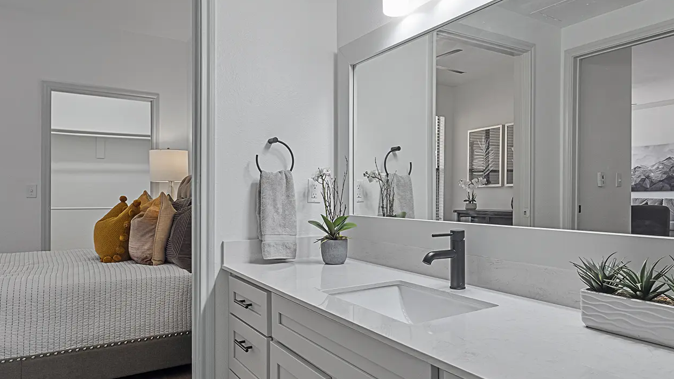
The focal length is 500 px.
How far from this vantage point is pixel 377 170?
2315mm

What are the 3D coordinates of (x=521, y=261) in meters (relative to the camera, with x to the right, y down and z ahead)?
(0.59, 0.23, 1.55)

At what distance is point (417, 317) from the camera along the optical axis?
5.63 feet

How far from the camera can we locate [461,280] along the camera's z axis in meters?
1.67

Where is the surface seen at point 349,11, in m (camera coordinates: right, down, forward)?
(0.07, -0.90, 2.50)

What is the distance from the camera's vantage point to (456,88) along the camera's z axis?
1.86 meters

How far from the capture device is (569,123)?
1.43m

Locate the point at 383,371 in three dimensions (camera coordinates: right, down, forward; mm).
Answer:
(111, 424, 1162)

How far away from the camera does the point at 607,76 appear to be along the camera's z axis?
1336 millimetres

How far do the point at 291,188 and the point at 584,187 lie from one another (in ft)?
4.49

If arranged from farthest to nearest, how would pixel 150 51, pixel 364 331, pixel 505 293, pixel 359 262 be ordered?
1. pixel 150 51
2. pixel 359 262
3. pixel 505 293
4. pixel 364 331

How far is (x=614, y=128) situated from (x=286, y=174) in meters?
1.48

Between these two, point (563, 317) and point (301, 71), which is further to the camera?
point (301, 71)

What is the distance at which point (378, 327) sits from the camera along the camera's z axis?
1184 mm

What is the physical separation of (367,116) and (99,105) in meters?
3.59

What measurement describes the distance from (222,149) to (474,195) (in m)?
1.16

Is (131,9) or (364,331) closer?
(364,331)

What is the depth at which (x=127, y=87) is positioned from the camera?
4841 mm

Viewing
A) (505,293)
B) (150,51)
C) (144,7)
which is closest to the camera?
(505,293)

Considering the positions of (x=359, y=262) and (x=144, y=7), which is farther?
(x=144, y=7)

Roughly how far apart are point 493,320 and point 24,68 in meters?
4.52

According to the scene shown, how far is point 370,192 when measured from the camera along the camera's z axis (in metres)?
2.36

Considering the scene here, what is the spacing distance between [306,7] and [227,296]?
146cm
